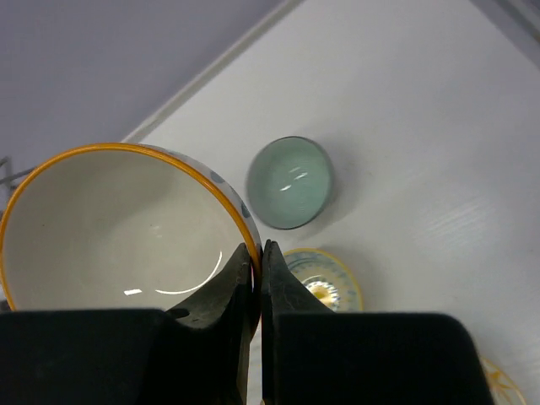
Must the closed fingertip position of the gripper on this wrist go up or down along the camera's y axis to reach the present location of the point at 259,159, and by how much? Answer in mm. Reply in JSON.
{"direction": "up", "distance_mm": 76}

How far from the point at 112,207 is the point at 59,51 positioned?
409 mm

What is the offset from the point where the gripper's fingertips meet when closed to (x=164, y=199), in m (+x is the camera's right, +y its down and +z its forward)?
(-0.048, -0.022, 0.017)

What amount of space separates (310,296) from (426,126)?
35.7cm

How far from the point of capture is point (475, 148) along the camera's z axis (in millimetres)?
353

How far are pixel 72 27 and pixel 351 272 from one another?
0.47 meters

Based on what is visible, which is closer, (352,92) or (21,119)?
(352,92)

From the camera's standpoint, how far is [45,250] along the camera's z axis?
5.95 inches

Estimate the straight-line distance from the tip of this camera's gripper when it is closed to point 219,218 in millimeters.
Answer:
29

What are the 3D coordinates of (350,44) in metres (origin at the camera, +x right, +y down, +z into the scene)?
(0.104, -0.212, 0.438)

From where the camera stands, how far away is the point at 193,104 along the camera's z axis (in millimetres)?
555

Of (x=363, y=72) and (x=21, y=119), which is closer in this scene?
(x=363, y=72)

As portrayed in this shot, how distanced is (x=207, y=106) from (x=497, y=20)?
39.7 centimetres

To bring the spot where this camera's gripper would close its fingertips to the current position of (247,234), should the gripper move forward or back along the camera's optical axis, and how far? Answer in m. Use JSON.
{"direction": "back", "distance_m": 0.026}

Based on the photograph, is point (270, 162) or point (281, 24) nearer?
point (270, 162)

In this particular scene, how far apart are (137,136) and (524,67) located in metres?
0.58

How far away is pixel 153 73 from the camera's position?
0.54m

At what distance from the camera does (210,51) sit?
53.9cm

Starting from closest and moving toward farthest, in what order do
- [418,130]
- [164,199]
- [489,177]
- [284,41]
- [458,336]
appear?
[458,336] < [164,199] < [489,177] < [418,130] < [284,41]

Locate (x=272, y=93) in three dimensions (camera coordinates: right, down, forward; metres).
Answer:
(0.001, -0.163, 0.485)

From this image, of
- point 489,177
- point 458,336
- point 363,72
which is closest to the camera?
point 458,336

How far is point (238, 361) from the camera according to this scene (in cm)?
6.8

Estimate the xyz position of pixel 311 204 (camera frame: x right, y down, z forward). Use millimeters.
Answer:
(49, 0, 406)

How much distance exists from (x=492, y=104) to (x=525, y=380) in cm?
27.3

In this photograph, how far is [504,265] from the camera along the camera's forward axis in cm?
32.6

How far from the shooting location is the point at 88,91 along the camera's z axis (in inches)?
20.32

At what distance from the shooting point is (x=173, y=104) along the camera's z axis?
0.58m
